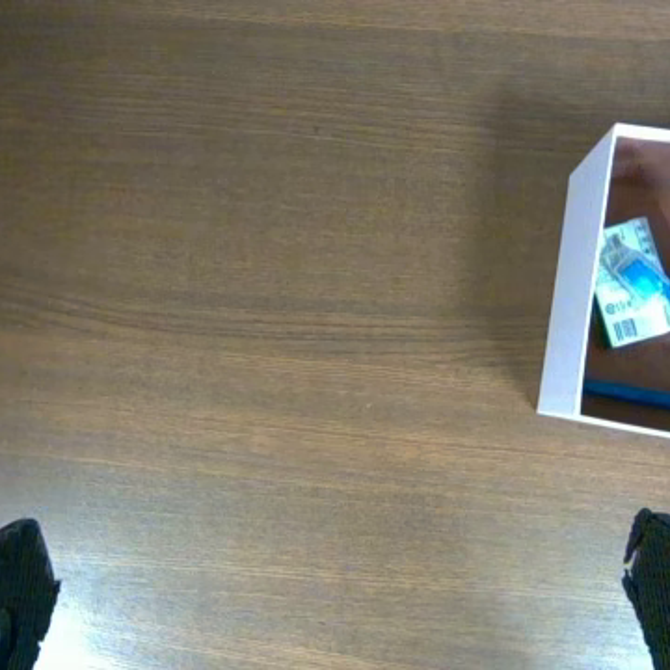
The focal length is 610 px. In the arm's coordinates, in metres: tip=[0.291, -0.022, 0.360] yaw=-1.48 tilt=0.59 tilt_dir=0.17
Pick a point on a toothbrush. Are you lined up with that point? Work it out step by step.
Toothbrush: at (641, 278)
Spot straight below the gripper: (374, 443)
Error right in the image ≈ 0.186 m
Error up in the image ≈ 0.118 m
Image right, in the arm's axes = (cos(yaw), sin(yaw)) = (cos(-1.48), sin(-1.48)) = (0.091, -0.996)
Image up, in the arm's axes = (-sin(yaw), cos(yaw)) = (0.996, 0.091)
Move = error right × image right + error up × image up = 0.186 × (0.091, -0.996) + 0.118 × (0.996, 0.091) = (0.134, -0.175) m
Target = tip + move = (0.291, -0.022) + (0.134, -0.175) = (0.425, -0.197) m
Length of the move = √(0.134² + (-0.175)²) = 0.220 m
Lined up (within 0.02 m)? 0.220 ≥ 0.02, so no
